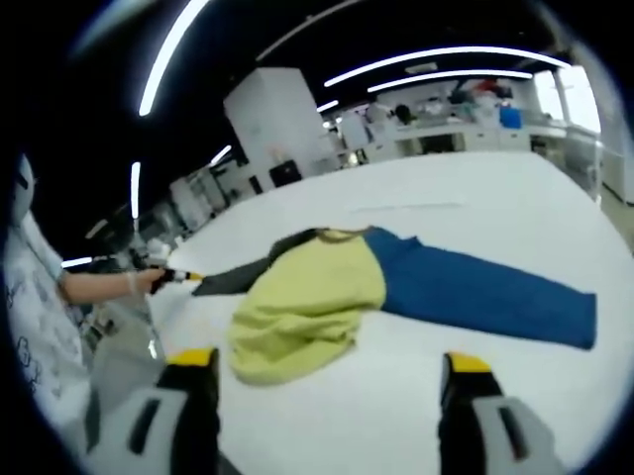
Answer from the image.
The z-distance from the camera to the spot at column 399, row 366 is 18.2 centimeters.
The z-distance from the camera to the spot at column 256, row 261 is 52.5 centimeters.
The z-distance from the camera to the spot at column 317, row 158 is 277.9 centimeters.
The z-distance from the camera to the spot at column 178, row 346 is 33.2 centimeters.
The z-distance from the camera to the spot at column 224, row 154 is 469.8 centimeters.
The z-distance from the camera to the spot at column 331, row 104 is 455.0 centimeters.
